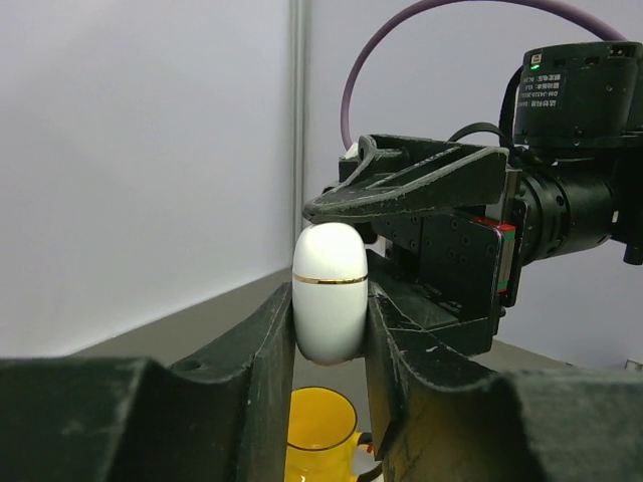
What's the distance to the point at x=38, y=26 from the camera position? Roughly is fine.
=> 53 centimetres.
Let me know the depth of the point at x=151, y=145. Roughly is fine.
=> 69 centimetres.
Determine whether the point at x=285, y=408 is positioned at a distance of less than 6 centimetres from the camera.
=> No.
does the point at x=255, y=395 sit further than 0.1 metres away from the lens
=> No.
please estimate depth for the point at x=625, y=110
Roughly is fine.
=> 20 centimetres.
